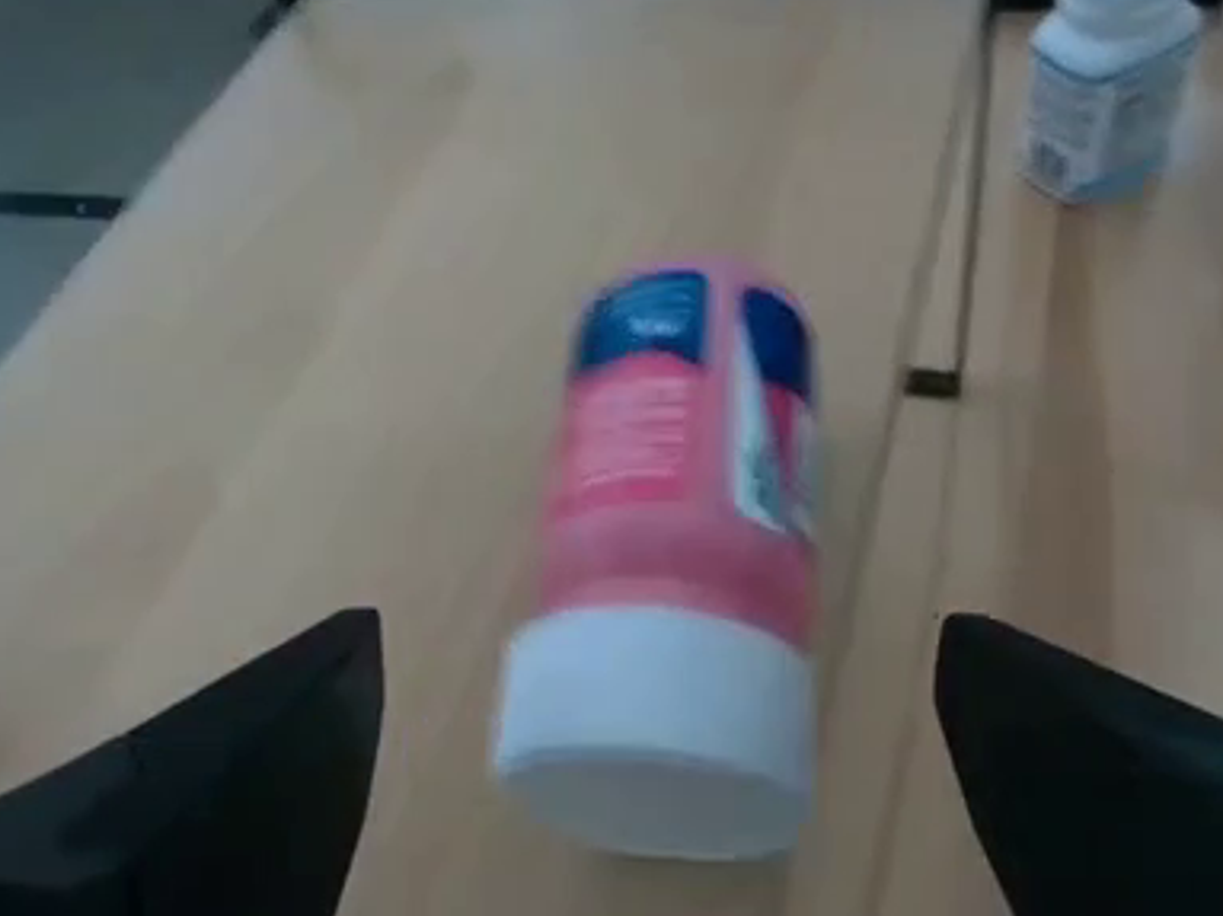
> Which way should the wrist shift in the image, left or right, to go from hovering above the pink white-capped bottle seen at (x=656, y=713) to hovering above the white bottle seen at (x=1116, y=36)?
right
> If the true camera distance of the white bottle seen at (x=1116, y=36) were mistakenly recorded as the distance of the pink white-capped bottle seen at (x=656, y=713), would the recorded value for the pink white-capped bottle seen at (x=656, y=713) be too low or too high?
too high
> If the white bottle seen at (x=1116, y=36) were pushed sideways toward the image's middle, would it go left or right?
left
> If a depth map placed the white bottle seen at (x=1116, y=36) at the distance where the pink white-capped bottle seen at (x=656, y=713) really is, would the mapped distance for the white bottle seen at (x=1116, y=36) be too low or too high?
too low
